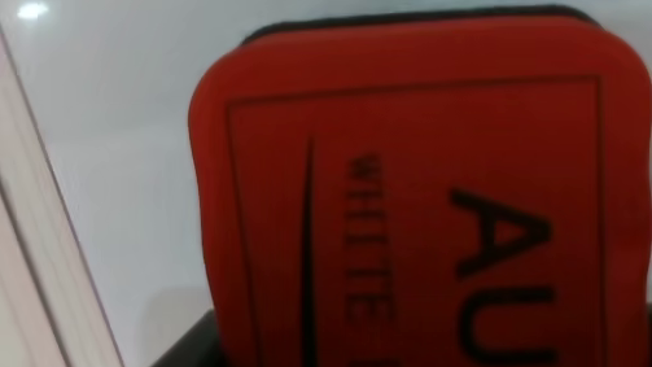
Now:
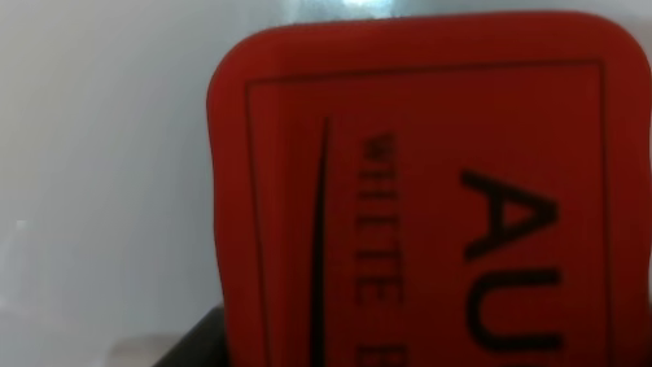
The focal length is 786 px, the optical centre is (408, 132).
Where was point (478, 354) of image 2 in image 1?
moved
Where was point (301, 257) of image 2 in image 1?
moved
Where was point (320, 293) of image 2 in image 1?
moved
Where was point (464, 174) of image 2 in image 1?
moved
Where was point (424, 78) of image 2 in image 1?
moved
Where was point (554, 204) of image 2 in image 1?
moved
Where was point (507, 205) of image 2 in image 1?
moved
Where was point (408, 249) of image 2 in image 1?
moved
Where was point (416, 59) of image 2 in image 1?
moved
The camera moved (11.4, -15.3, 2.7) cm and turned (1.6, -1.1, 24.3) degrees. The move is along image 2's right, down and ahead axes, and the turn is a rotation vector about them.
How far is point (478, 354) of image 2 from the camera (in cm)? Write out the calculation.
In image 1: it moved, so can't triangulate
Depth ≈ 8.9 cm
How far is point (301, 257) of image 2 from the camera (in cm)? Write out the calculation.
In image 1: it moved, so can't triangulate
Depth ≈ 8.8 cm
